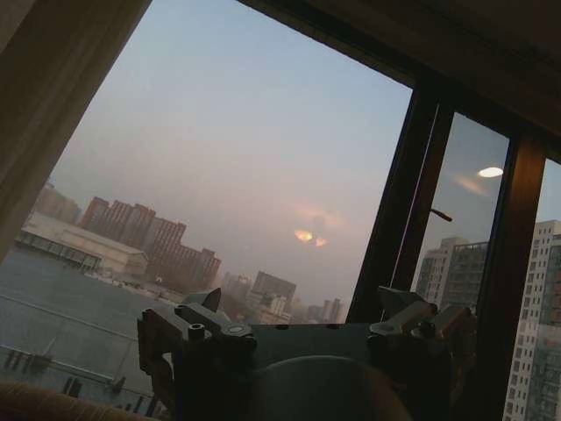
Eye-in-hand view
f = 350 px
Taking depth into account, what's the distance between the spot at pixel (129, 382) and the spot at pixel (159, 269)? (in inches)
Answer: 13.6 in.
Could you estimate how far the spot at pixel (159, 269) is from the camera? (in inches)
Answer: 31.9 in.
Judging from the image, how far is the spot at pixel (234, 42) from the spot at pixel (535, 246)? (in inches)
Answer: 40.0 in.
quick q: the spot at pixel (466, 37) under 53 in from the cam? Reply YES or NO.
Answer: YES.
